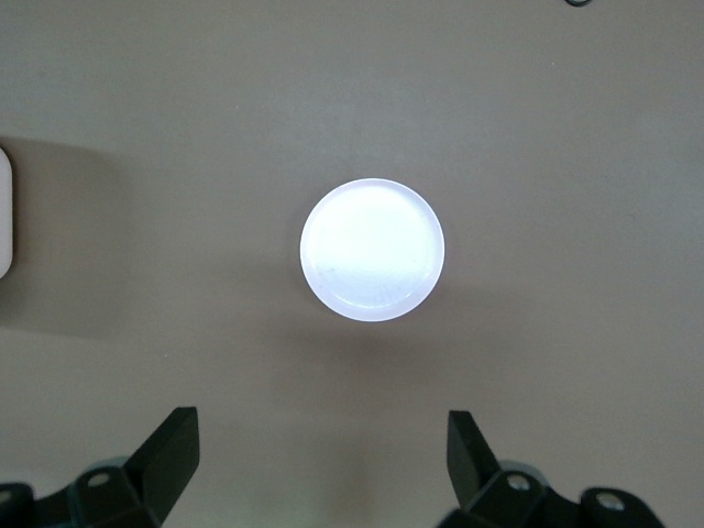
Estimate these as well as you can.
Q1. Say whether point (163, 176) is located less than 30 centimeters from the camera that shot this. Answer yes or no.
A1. no

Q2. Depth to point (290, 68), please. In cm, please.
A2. 53.1 centimeters

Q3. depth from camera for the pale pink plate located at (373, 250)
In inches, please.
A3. 22.1 inches

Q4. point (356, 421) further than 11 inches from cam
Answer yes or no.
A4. yes

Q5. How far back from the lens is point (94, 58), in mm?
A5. 532 millimeters

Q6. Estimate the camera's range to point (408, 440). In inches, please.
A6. 23.9 inches

